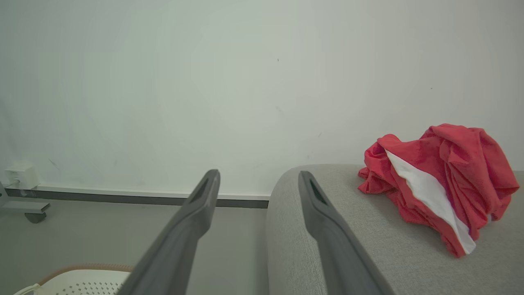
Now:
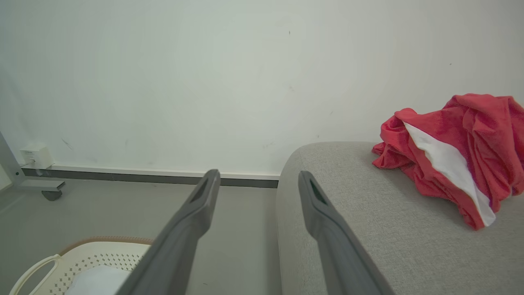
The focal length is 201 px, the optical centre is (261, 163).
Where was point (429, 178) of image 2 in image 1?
[411, 206]
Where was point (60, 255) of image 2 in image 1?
[40, 284]
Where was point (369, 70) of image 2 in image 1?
[353, 95]
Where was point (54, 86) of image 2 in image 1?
[44, 107]
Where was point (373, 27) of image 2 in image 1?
[356, 56]
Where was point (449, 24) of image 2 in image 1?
[427, 53]
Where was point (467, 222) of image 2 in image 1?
[449, 250]
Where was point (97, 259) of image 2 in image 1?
[79, 287]
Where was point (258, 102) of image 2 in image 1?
[248, 125]
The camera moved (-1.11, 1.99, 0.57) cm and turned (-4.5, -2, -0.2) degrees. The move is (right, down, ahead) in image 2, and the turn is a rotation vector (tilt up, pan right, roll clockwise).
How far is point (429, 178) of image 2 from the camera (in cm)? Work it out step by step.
Same point in image 1: (411, 206)
Lens distortion: too large to triangulate
Estimated depth: about 28.3 cm
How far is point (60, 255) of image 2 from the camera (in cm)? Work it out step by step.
Same point in image 1: (40, 284)
Lens distortion: too large to triangulate
Estimated depth: about 41.9 cm
